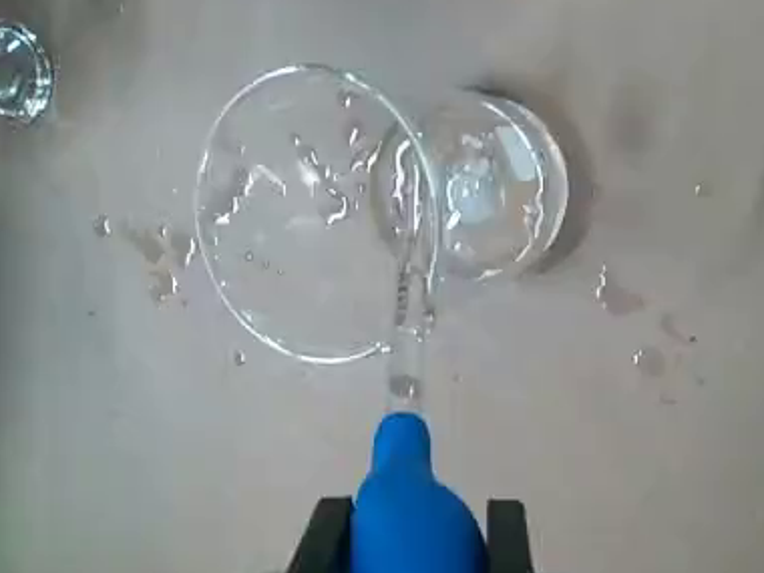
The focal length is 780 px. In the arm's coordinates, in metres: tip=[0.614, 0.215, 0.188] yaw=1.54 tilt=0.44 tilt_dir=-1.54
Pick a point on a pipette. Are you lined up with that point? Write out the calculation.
Pipette: pixel (415, 555)
Going straight down, the gripper lands at: (638, 336)
Error right in the picture ≈ 0.009 m (measured parallel to the ground, though from here the point appears left of the landing spot)
Error up in the picture ≈ 0.007 m (measured parallel to the ground, though from here the point appears below the landing spot)
Picture right, in the arm's axes = (cos(yaw), sin(yaw)) = (cos(1.54), sin(1.54)) = (0.031, 1.000)
Picture up, in the arm's axes = (-sin(yaw), cos(yaw)) = (-1.000, 0.031)
Move = error right × picture right + error up × picture up = 0.009 × (0.031, 1.000) + 0.007 × (-1.000, 0.031) = (-0.007, 0.009) m
Target = tip + move = (0.614, 0.215) + (-0.007, 0.009) = (0.607, 0.224) m
Distance to move = √((-0.007)² + 0.009²) = 0.011 m
Lined up (within 0.02 m)? 0.011 < 0.02, so yes
